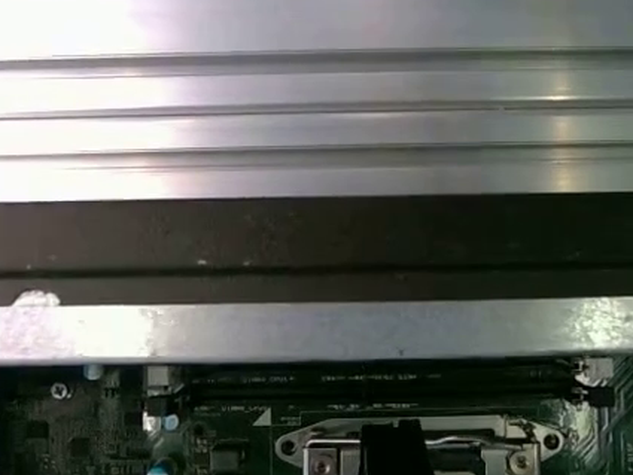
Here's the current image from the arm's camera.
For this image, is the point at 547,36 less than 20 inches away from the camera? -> Yes.
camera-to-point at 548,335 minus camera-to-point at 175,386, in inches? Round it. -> -6
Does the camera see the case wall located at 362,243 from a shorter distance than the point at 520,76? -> Yes.
